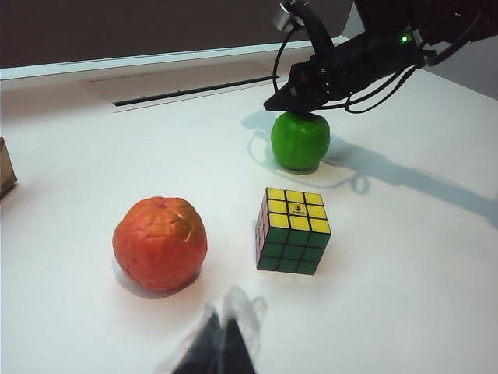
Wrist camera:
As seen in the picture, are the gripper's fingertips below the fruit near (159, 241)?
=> yes
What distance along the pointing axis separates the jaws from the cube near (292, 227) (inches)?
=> 7.5 inches
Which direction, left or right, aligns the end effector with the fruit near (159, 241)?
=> left
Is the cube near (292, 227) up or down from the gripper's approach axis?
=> down
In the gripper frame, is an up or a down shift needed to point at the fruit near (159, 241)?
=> down
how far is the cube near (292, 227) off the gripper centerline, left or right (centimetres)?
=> right: 4.0 centimetres
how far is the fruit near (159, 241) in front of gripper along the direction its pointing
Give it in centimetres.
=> 14.4 centimetres
